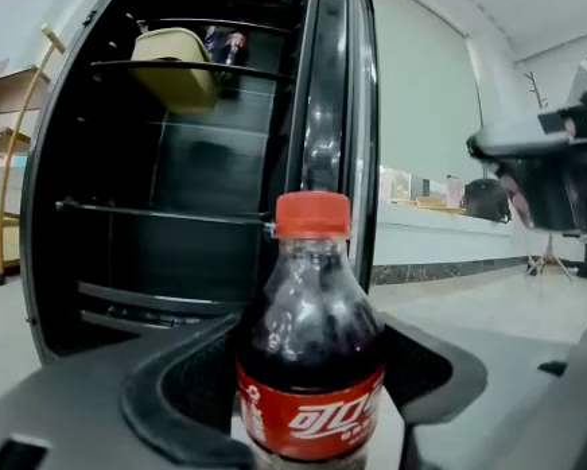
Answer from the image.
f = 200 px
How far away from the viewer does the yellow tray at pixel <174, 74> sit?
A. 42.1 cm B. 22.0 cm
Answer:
B
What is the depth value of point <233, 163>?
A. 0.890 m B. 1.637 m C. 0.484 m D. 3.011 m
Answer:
C
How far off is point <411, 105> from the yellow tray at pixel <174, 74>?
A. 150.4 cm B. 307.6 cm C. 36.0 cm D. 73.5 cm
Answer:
A
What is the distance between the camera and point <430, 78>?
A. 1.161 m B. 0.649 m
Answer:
A
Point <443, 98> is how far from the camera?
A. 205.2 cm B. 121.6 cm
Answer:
B
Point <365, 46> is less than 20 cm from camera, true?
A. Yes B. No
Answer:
B
